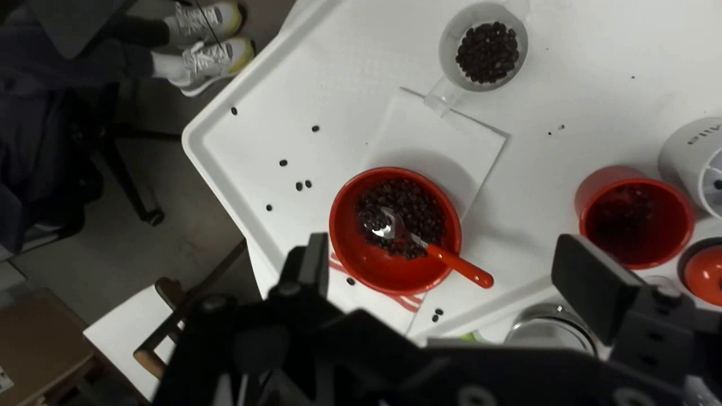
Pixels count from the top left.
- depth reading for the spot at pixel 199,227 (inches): 62
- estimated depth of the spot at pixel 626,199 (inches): 17
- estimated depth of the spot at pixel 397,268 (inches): 22
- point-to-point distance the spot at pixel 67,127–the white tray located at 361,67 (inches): 38
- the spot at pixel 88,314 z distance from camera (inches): 77
